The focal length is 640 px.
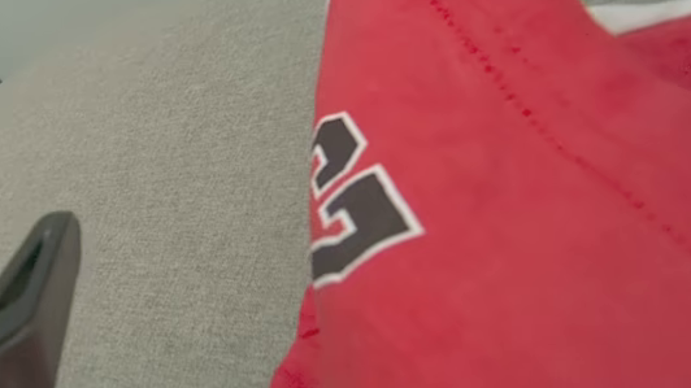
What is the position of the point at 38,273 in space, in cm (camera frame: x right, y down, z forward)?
(-4.5, 1.2, 8.9)

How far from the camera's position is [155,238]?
10.47 inches

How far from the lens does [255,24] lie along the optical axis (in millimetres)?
346

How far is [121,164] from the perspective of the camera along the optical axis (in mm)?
315

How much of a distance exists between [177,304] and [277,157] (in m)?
0.07

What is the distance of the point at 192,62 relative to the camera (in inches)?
13.67

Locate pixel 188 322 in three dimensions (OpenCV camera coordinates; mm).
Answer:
(-56, 47, 230)

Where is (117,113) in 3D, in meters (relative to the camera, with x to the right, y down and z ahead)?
(-0.130, -0.047, 0.355)

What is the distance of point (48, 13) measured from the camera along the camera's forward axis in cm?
90.1

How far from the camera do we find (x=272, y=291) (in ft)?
0.73

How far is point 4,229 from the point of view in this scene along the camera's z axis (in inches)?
13.27

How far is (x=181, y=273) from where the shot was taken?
9.70 inches

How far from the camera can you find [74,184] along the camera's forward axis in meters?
0.33
